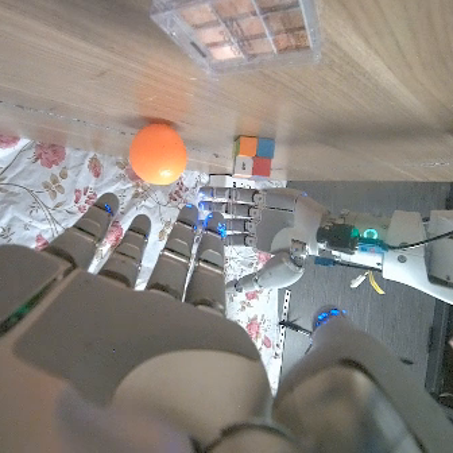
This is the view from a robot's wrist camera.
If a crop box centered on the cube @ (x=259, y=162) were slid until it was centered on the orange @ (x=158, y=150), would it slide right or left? left
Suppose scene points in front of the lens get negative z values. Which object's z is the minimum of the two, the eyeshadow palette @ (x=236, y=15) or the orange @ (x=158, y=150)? the orange
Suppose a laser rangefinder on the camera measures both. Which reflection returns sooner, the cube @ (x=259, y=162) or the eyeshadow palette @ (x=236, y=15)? the eyeshadow palette
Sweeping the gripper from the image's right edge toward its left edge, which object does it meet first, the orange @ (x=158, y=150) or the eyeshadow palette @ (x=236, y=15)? the eyeshadow palette
